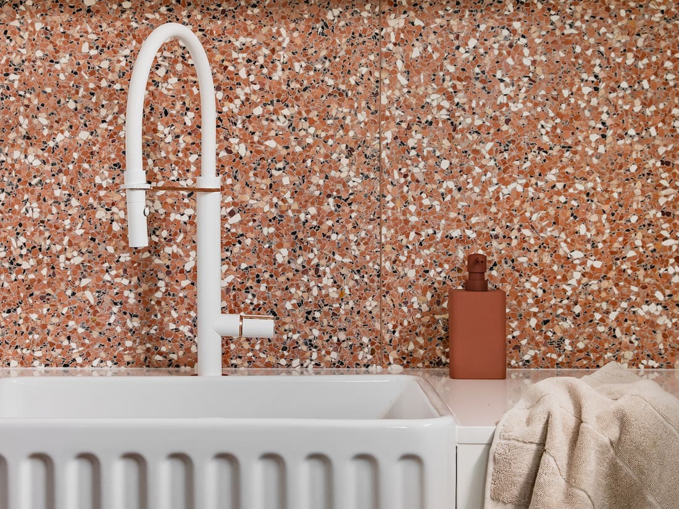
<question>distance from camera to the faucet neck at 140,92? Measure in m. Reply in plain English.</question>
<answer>The depth of the faucet neck at 140,92 is 1.30 m.</answer>
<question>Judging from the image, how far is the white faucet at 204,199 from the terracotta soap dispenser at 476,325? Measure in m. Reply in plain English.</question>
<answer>The direct distance between the white faucet at 204,199 and the terracotta soap dispenser at 476,325 works out to 0.43 m.</answer>
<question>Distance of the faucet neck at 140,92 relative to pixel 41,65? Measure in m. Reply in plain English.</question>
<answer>Straight-line distance, pixel 41,65 to the faucet neck at 140,92: 0.26 m.</answer>
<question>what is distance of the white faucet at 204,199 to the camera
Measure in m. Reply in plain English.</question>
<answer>The white faucet at 204,199 appears at a camera distance of 1.37 m.</answer>
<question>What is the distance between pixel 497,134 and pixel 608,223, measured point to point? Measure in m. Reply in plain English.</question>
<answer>In the real scene, pixel 497,134 and pixel 608,223 are separated by 0.22 m, point to point.</answer>
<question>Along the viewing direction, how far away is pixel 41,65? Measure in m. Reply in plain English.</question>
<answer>The camera is separated from pixel 41,65 by 1.46 m.</answer>
